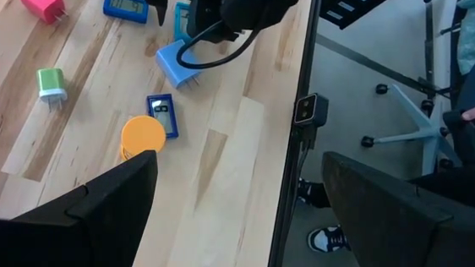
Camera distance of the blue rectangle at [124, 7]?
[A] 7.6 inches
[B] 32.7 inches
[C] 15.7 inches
C
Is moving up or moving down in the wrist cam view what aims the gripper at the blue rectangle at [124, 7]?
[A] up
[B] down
A
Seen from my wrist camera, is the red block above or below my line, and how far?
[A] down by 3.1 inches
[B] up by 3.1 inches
B
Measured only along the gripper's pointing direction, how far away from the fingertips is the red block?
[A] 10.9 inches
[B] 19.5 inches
A
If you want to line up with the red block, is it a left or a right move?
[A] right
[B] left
B
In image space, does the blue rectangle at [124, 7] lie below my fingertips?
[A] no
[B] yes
A
